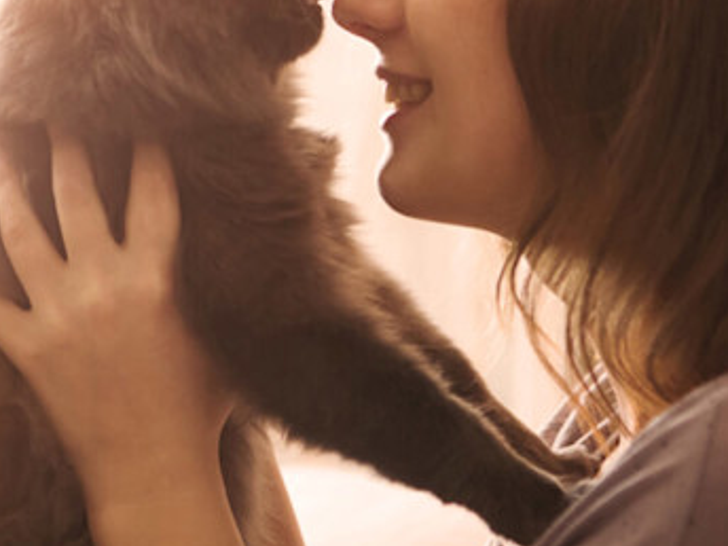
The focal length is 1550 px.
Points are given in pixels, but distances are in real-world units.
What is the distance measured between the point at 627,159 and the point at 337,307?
0.33 metres

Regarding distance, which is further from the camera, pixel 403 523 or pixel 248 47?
pixel 403 523

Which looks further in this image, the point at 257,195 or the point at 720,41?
the point at 257,195

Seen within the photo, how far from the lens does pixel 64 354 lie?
1.18m

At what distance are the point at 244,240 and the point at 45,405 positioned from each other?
8.1 inches

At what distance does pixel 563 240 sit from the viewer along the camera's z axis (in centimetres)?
110

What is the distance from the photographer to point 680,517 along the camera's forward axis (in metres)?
0.80

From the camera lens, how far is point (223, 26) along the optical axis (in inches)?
54.2

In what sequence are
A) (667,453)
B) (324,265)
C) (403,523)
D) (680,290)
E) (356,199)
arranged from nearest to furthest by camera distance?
(667,453) < (680,290) < (324,265) < (403,523) < (356,199)

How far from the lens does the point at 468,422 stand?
1205 mm

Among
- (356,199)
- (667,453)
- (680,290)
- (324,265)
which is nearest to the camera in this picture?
(667,453)

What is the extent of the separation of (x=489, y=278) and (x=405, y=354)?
75 cm

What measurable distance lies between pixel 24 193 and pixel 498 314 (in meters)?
0.47

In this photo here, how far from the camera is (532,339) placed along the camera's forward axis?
129cm

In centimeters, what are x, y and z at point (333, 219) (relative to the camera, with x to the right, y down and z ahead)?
(-3, -5, 140)

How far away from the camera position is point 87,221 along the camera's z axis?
1226 millimetres

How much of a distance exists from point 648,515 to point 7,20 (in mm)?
795

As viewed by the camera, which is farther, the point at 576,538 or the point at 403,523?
the point at 403,523

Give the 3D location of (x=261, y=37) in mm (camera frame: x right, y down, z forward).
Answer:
(-95, -218, 1420)

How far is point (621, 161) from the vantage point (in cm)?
100

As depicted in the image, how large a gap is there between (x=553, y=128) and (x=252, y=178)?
30 centimetres

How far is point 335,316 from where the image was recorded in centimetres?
124

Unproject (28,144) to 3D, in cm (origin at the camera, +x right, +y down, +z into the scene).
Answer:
(-28, -11, 129)
